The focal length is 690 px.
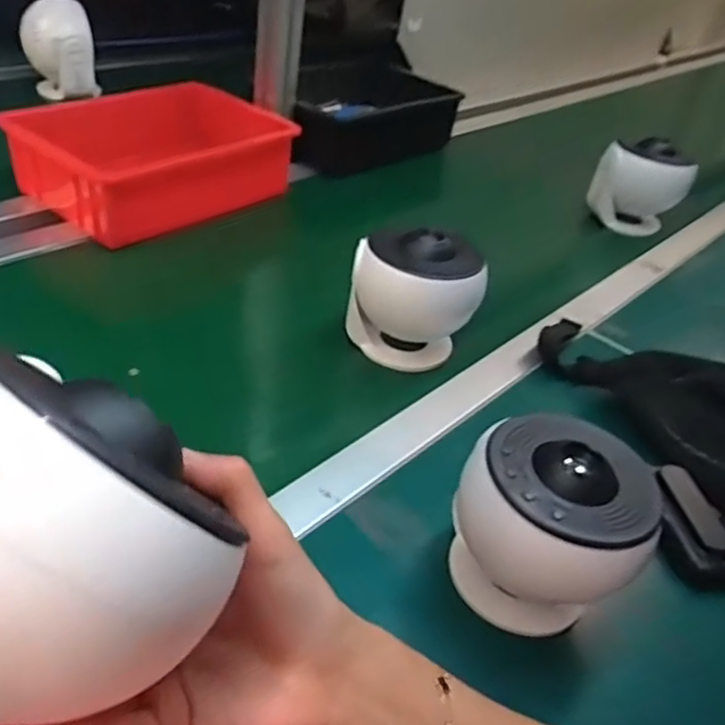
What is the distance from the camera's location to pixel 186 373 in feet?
3.582

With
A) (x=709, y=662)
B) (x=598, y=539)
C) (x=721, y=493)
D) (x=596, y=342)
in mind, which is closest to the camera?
(x=598, y=539)

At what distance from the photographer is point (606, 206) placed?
0.986 meters

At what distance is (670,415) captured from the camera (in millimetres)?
600

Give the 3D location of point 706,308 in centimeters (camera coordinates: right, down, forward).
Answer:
(53.7, -8.4, 110.8)

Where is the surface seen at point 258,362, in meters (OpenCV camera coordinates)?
(-0.179, 0.001, 1.178)

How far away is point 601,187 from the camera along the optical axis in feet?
3.238

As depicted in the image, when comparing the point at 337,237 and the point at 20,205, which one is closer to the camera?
the point at 20,205

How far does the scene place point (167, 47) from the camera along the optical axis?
1.330 m

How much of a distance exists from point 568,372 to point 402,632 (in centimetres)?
30.7

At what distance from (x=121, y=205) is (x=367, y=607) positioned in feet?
1.588

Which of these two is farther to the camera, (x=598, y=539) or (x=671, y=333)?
(x=671, y=333)

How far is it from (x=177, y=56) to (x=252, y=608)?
131.3 centimetres

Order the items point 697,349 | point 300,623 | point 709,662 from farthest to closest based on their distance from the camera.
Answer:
1. point 697,349
2. point 709,662
3. point 300,623

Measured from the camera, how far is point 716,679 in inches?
19.50

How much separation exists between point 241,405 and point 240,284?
0.758ft

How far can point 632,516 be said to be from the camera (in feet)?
1.264

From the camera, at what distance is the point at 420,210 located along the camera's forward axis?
117.9cm

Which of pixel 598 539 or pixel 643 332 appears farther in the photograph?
pixel 643 332

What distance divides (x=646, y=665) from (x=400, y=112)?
2.949ft

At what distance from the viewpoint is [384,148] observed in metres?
1.168

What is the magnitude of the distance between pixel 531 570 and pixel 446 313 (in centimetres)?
28.9

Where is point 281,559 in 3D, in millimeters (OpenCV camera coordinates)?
(-30, 72, 249)
